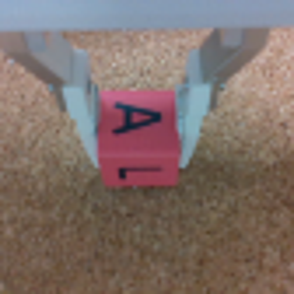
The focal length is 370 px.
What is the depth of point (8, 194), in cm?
18.5
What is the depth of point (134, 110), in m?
0.17
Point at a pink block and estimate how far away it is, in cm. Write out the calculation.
Pixel: (138, 141)
Opposite edges: (99, 138), (176, 138)
Size in pixels = 176 − 99 = 77 px
Physical size ≈ 3.3 cm
Depth = focal length × physical size ÷ size in pixels = 370 × 3.3 ÷ 77 = 15.9 cm
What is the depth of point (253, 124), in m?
0.19
